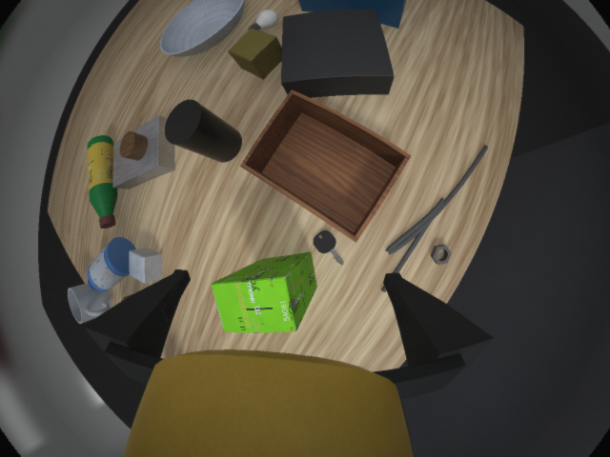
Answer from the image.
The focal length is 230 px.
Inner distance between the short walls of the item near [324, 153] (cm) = 12.0
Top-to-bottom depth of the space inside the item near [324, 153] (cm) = 4.4
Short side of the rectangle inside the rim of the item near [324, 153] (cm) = 8.2
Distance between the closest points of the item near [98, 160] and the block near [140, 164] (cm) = 2.0
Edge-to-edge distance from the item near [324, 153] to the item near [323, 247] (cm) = 0.9
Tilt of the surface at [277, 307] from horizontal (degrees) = 0
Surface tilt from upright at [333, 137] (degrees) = 90
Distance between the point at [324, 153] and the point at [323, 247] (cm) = 9.9
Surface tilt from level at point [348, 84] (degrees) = 90
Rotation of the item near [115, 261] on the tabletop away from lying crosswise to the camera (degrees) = 26
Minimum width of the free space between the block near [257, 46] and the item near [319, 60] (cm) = 0.6
